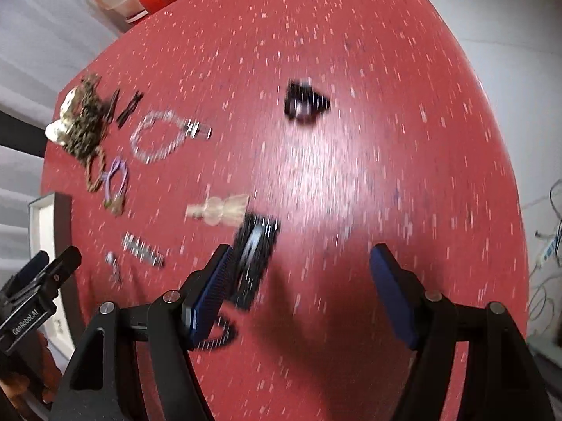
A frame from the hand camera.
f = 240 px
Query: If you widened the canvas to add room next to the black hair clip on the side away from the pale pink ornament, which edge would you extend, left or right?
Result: right
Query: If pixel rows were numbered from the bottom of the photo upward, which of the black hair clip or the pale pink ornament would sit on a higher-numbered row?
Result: the black hair clip
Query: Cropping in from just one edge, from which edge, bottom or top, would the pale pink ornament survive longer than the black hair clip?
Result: top
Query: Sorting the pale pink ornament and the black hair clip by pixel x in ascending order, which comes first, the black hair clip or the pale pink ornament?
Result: the pale pink ornament
